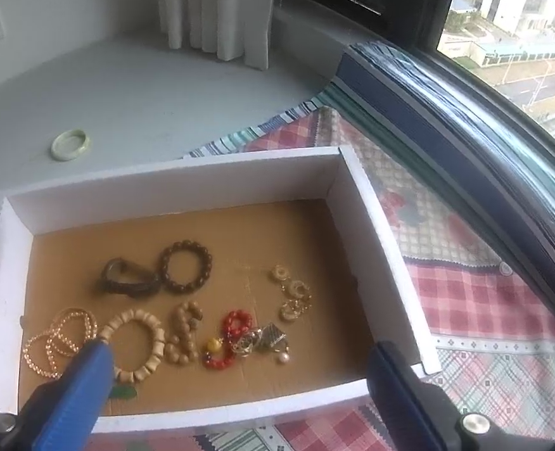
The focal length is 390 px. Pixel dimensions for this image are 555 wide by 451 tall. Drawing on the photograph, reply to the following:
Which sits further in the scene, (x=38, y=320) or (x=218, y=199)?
(x=218, y=199)

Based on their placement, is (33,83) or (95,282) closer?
(95,282)

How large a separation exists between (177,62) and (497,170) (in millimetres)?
676

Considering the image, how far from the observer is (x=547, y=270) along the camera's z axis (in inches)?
19.18

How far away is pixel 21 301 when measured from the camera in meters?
0.42

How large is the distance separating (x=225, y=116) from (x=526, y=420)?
2.264 ft

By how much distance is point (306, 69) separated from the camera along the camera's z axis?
2.623 ft

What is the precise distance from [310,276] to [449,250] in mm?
220

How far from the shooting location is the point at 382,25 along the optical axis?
27.62 inches

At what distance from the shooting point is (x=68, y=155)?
1.936 ft

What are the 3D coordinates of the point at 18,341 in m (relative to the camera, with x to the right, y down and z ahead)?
(-0.316, 0.143, 0.387)

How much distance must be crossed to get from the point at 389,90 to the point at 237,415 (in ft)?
1.82

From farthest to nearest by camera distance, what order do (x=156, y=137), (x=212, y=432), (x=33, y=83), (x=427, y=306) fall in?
(x=33, y=83) > (x=156, y=137) > (x=427, y=306) > (x=212, y=432)

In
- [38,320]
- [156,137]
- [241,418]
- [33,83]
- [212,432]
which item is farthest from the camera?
[33,83]

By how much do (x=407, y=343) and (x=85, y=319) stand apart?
0.37 meters

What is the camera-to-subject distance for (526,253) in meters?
0.51

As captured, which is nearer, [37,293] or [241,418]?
[241,418]

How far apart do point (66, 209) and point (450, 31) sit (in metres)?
0.73

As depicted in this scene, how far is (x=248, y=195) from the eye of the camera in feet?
1.75

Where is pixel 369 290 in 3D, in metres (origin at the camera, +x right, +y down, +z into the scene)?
(0.111, 0.077, 0.454)

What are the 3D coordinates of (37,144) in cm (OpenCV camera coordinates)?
(-44.1, -15.6, 61.3)

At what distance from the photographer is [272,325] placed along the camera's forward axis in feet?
1.44

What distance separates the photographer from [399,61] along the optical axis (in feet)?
2.07
